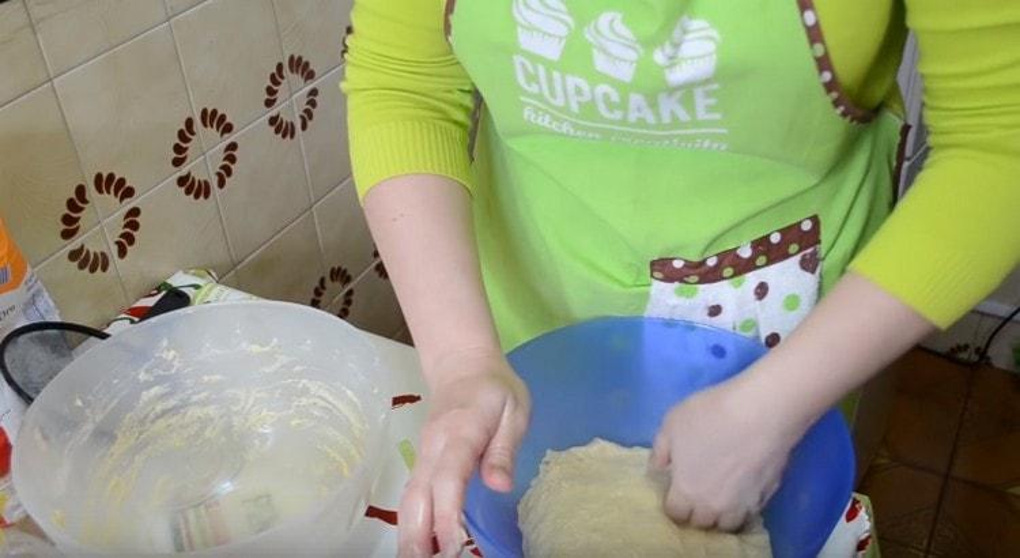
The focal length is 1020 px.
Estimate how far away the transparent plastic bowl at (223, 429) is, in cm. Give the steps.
Endpoints: (18, 431), (388, 431)
Real size ~ 27.8 cm
Size in pixels = 388 - 18 = 370 px
Depth = focal length * real size / size in pixels = 1020 * 27.8 / 370 = 76.6 cm
